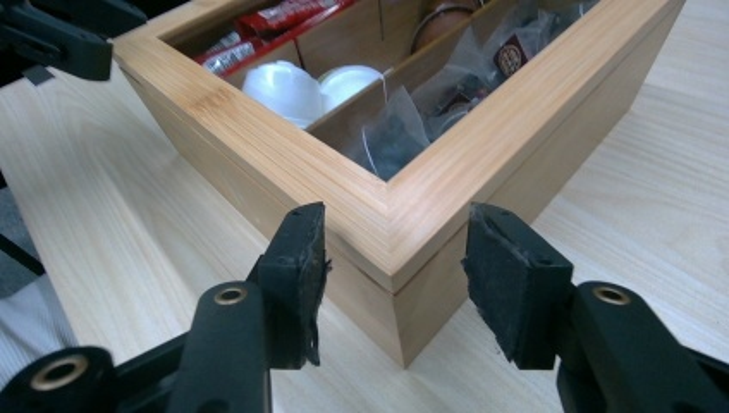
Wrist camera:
How far away does the spot at column 69, row 267 sit from the point where this was shot? Answer in centimeters. The camera is separated from the spot at column 69, row 267 by 23 cm.
How far away does the spot at column 49, row 264 sit from the point where this was shot? Answer in centimeters. The camera is separated from the spot at column 49, row 264 by 23 cm.
How far away does the spot at column 705, row 23 sit from the point where this was shot? Answer in centimeters. The camera is separated from the spot at column 705, row 23 by 30 cm.
How far away does the spot at column 49, row 238 sit from the point where this was shot? Answer in centimeters. The camera is separated from the spot at column 49, row 238 by 25 cm.
How far away does the spot at column 418, row 271 sit from the point where this was shot? Answer in centimeters. The camera is separated from the spot at column 418, row 271 by 11 cm.
